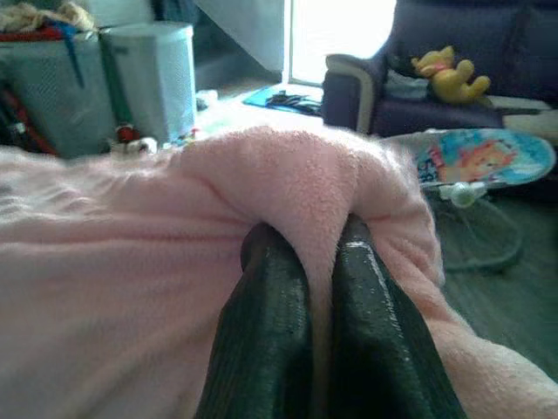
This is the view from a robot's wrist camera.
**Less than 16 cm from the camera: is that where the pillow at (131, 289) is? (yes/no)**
Yes

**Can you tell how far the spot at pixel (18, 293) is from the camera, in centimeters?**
Roughly 10.6 cm.

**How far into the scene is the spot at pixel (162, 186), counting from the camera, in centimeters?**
The spot at pixel (162, 186) sits about 11.6 cm away.

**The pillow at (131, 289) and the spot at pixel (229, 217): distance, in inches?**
Straight line: 1.4 in.

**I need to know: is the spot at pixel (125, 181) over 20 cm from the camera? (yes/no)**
No

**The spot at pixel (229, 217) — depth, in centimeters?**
Estimated at 10.1 cm.

